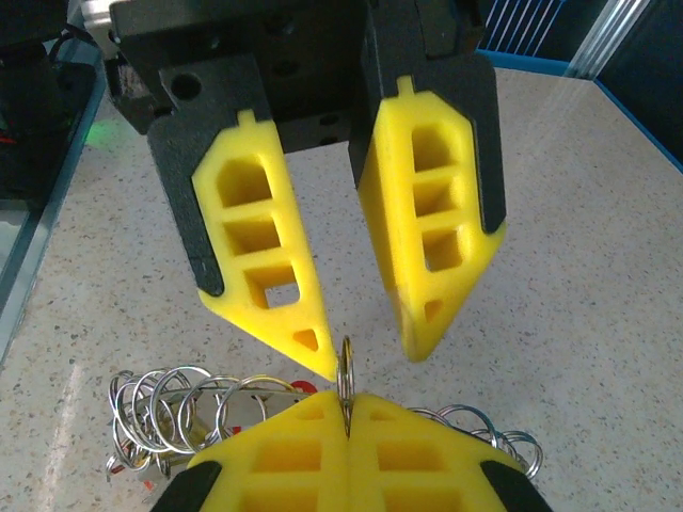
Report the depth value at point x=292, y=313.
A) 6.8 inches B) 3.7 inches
B
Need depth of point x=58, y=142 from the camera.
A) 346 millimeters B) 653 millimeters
A
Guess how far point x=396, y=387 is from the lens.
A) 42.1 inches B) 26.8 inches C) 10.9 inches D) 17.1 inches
C
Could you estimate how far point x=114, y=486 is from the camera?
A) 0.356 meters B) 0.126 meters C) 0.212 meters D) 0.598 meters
C
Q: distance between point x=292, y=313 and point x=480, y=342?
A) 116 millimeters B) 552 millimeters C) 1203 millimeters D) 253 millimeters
D
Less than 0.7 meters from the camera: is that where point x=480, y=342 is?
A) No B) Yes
B
